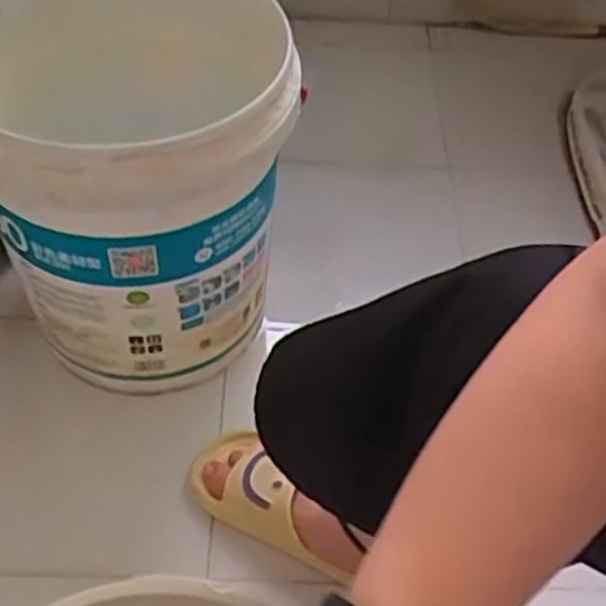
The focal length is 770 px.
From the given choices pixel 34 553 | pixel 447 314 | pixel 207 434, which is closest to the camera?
pixel 447 314

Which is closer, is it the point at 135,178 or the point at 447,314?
the point at 447,314

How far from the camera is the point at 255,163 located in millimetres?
637

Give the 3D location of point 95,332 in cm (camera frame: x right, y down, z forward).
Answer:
(-20.5, 2.9, 76.6)

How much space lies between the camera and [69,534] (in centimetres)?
88.4

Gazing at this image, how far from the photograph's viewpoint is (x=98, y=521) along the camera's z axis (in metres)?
0.91

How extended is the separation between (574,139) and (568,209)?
11.6 cm

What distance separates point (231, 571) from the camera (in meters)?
0.76

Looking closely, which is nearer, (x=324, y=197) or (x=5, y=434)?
(x=5, y=434)

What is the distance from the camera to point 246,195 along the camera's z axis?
67.3 centimetres

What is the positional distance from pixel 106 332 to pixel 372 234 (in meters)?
0.63

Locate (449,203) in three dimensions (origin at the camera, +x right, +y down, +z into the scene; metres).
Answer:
(0.231, -0.157, 1.205)

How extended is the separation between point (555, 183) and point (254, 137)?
2.301 ft

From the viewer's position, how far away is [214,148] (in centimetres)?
58.8

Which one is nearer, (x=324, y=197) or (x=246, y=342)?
(x=246, y=342)

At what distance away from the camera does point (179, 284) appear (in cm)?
72.4

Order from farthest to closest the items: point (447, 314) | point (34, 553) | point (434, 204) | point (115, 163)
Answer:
point (434, 204) > point (34, 553) > point (115, 163) > point (447, 314)

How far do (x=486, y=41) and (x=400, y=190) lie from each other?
13.84 inches

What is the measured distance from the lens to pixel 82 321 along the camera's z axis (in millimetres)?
754

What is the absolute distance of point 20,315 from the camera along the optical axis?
0.95 metres

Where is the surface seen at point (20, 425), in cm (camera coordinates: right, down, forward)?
(-33.3, 14.4, 91.5)

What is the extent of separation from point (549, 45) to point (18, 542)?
1131 millimetres

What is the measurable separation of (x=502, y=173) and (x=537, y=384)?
93.6cm
